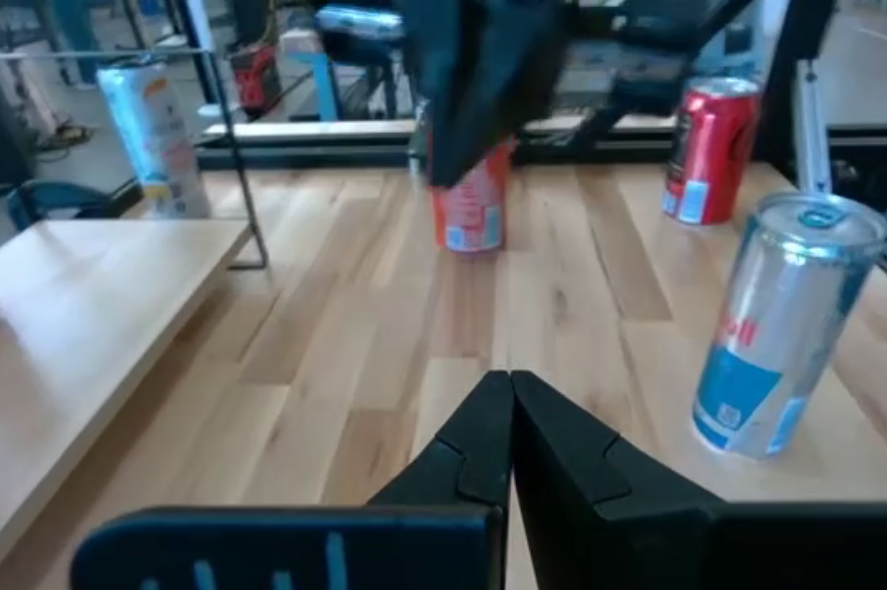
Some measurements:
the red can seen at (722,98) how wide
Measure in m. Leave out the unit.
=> 0.064
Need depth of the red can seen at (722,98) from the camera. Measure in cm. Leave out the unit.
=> 43.9
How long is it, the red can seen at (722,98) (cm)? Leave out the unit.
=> 12.4
